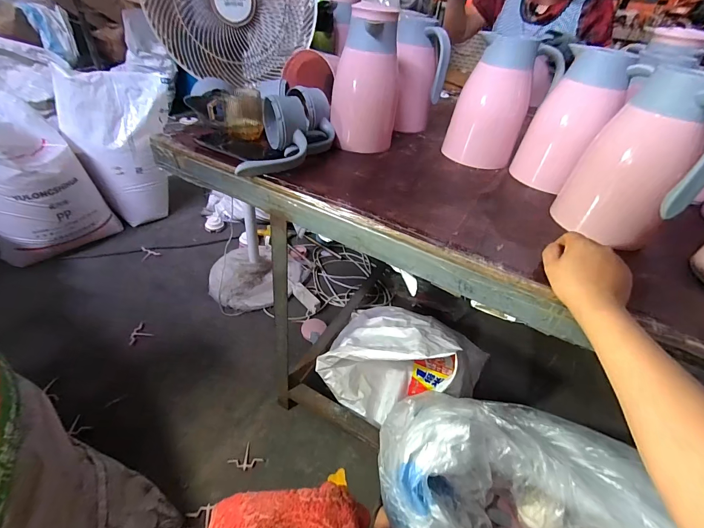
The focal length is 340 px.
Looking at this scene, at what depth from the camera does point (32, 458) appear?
62.6 cm

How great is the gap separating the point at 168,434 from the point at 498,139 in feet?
3.644

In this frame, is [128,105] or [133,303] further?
[128,105]

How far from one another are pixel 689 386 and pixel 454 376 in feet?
1.707

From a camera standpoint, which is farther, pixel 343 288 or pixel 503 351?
pixel 343 288

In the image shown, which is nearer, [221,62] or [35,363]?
[221,62]

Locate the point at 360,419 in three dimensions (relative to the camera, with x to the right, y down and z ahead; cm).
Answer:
(2.1, 41.7, 90.9)

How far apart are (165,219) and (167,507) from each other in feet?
4.415

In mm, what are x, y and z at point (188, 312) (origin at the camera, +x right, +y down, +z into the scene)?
(-625, 184, 1273)

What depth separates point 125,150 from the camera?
146.2 centimetres

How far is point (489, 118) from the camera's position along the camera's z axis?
0.673 m

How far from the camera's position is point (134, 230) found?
161.9cm

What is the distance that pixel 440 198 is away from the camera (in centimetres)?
58.9

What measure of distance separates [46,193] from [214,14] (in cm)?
101.8

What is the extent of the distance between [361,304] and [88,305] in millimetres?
982

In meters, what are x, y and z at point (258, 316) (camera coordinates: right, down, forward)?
(-0.347, 0.193, 1.245)

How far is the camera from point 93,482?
0.705 metres

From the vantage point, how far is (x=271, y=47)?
81.3 centimetres

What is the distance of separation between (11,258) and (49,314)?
1.199 feet

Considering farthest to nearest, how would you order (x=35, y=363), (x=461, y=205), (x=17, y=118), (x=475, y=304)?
(x=17, y=118) > (x=35, y=363) > (x=461, y=205) > (x=475, y=304)

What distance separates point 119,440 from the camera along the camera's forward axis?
0.904 meters

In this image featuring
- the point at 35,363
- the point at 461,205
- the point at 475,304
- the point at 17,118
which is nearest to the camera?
the point at 475,304

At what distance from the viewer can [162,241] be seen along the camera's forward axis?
5.048 ft
